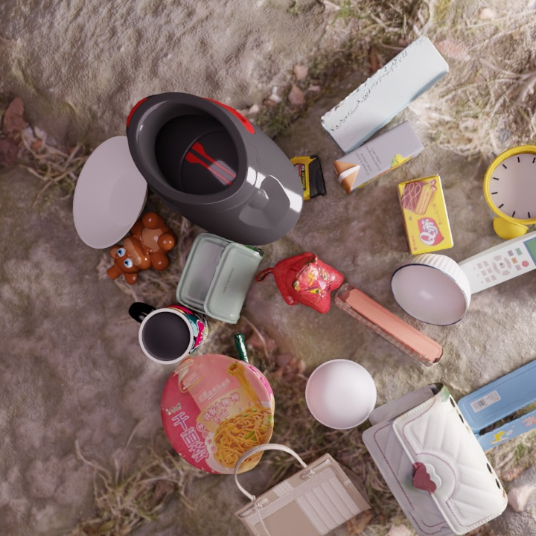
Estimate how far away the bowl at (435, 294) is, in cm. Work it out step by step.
Opposite edges: (390, 288), (471, 288)
Real span ≈ 11.8 cm
Span in pixels = 471 − 390 = 81 px
Focal length ≈ 680 px
Depth = focal length × real span ÷ span in pixels = 680 × 11.8 ÷ 81 = 99.1 cm
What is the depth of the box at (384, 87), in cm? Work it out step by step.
Opposite edges: (332, 137), (438, 50)
Real span ≈ 20.5 cm
Span in pixels = √((438 − 332)² + (137 − 50)²) = 137 px
Depth = focal length × real span ÷ span in pixels = 680 × 20.5 ÷ 137 = 101.8 cm
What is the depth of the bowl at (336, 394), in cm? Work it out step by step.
Opposite edges: (305, 394), (376, 394)
Real span ≈ 10.9 cm
Span in pixels = 376 − 305 = 71 px
Depth = focal length × real span ÷ span in pixels = 680 × 10.9 ÷ 71 = 104.4 cm
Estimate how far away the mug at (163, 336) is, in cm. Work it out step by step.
Opposite edges: (138, 331), (208, 331)
Real span ≈ 10.7 cm
Span in pixels = 208 − 138 = 70 px
Depth = focal length × real span ÷ span in pixels = 680 × 10.7 ÷ 70 = 103.9 cm
